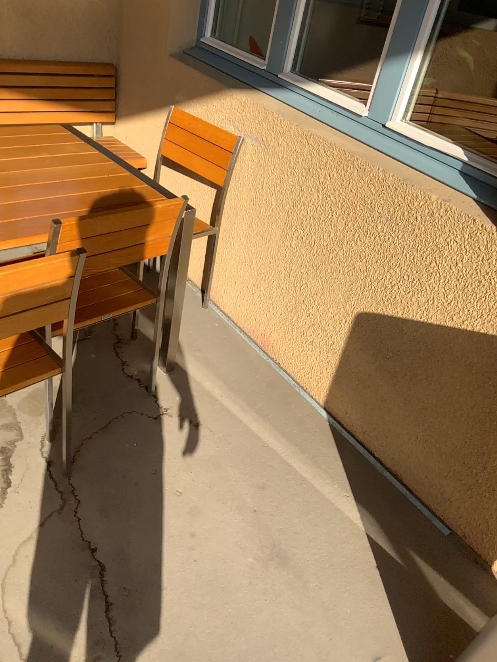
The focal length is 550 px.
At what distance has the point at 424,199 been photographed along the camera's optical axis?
1705 mm

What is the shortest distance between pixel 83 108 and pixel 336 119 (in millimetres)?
1619

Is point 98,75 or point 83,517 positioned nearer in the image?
point 83,517

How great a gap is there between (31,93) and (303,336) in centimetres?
192

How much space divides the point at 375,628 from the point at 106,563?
2.60ft

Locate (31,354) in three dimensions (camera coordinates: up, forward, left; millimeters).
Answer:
(-72, 1567, 621)

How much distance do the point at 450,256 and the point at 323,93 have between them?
3.01ft

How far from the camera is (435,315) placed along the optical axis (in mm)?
1767

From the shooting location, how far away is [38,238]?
150 cm

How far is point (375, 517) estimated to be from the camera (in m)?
1.89

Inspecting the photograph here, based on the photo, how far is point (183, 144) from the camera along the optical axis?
2.50 metres

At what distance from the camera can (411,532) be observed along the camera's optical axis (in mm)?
1879

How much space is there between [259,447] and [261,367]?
490 mm

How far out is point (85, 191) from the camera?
6.07 feet

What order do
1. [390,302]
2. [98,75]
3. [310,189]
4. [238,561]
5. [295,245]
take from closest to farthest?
1. [238,561]
2. [390,302]
3. [310,189]
4. [295,245]
5. [98,75]

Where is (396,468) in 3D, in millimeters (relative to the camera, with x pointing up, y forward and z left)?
(-518, 2055, -546)

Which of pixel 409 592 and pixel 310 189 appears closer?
pixel 409 592

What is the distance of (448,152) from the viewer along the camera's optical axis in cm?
179

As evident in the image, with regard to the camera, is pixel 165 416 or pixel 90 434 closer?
pixel 90 434

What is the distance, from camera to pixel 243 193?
7.96 ft

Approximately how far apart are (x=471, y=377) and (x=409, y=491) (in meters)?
0.56

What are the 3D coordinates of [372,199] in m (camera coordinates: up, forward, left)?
(0.44, 1.87, -0.42)

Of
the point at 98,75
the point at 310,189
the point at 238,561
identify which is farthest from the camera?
the point at 98,75
